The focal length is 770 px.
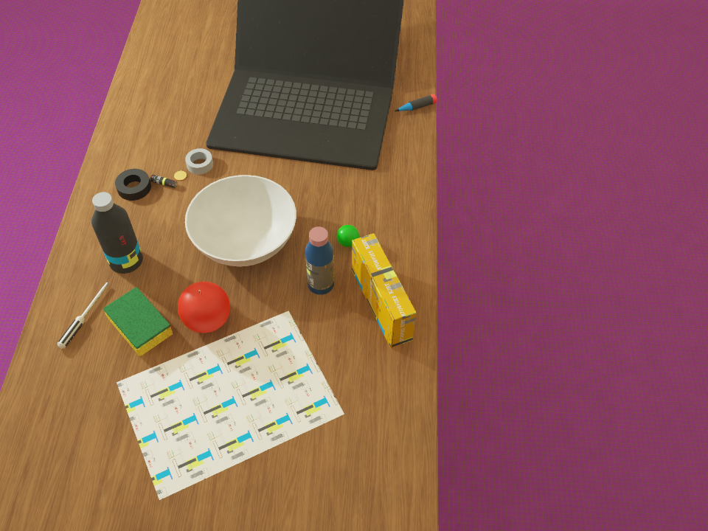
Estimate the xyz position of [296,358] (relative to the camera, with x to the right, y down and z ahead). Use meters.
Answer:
(-0.092, 0.149, 1.241)

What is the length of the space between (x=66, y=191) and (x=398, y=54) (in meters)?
1.250

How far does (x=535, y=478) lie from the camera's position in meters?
1.877

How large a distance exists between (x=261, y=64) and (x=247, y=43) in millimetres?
50

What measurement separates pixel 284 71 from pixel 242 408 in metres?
0.762

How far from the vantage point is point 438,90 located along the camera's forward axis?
2684 millimetres

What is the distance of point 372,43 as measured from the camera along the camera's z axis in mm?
1575

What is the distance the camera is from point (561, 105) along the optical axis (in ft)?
8.672

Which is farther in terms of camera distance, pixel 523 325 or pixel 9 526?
pixel 523 325

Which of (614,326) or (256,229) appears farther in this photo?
(614,326)

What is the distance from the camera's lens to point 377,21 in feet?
5.114

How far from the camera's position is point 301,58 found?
5.262ft

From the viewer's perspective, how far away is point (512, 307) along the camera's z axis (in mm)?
2163

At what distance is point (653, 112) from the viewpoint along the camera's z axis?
8.620ft

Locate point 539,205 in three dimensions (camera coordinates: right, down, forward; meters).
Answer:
(0.575, -0.186, 2.383)

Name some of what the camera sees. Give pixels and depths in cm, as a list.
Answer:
- marker (419,103): 156.7 cm
- box (383,290): 121.3 cm

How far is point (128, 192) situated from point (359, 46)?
55.4 cm

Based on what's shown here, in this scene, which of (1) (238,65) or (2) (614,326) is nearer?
(1) (238,65)
